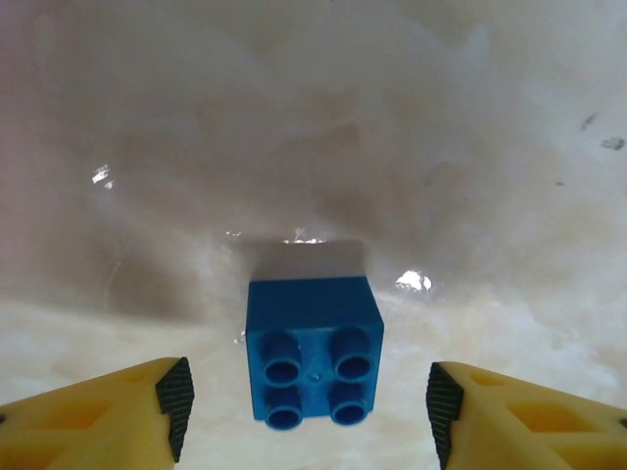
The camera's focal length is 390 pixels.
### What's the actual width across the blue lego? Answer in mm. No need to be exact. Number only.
31

